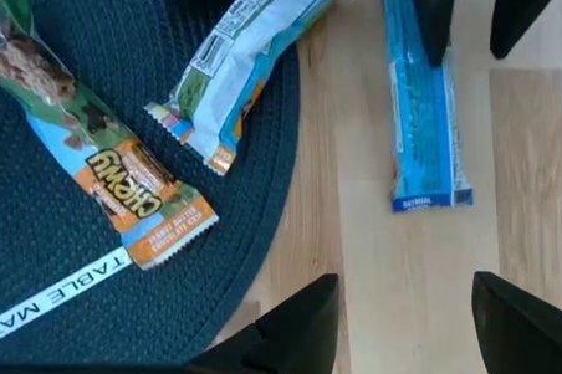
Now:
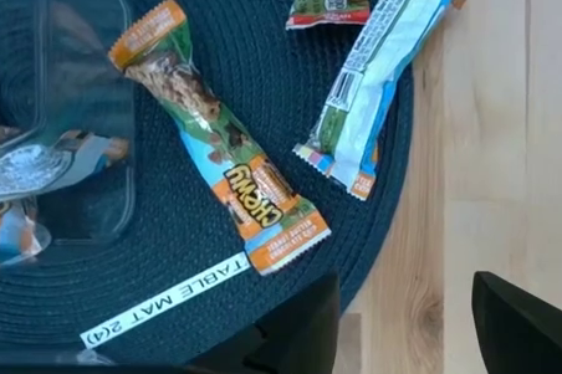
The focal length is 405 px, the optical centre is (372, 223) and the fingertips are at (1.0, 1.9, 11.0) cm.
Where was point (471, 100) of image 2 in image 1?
[358, 77]
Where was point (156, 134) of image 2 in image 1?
out of view
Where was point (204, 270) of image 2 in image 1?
[77, 270]
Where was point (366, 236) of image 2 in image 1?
[258, 221]
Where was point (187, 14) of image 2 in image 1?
out of view
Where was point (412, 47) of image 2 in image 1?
[291, 23]
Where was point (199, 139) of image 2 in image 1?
[51, 123]
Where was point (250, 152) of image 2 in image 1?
[117, 135]
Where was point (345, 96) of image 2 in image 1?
[211, 60]
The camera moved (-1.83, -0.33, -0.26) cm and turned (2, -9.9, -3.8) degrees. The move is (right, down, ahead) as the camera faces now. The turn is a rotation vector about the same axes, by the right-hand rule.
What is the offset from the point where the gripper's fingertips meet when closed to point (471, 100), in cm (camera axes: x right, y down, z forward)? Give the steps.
In image 1: (358, 77)
Lens distortion: small
Without the rotation = (358, 77) rotated by (-2, 9.9, 3.8) degrees = (437, 93)
Parallax in x = 437 - 471 = -34 px
Pixels from centre = 437 - 372 = 65 px
Depth = (focal length × move right - pixels from centre × move ahead) / parallax = (405 × (-1.83) - 65 × (-0.26)) / (-34) = (-741.15 - (-16.9)) / (-34) = -724.25 / (-34) = 21.3 cm
Right of the camera = (x - centre x) × depth / focal length = (471 - 372) × 21.3 / 405 = 5.2 cm
Down from the camera = (y - centre y) × depth / focal length = (100 - 223) × 21.3 / 405 = -6.5 cm
Offset = (right, down, depth) - fingertips = (5.2, -6.5, 21.3) - (1.0, 1.9, 11.0) = (4.2, -8.4, 10.3) cm
Between the fingers? no
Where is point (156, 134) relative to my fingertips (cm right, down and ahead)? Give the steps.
In image 1: out of view, so can't triangulate
Depth by eye ≈ 21.1 cm
Right of the camera ≈ -11.4 cm
Down from the camera ≈ -4.7 cm
Offset = (right, down, depth) - fingertips = (-11.4, -4.7, 21.1) - (1.0, 1.9, 11.0) = (-12.4, -6.6, 10.1) cm
Between the fingers? no
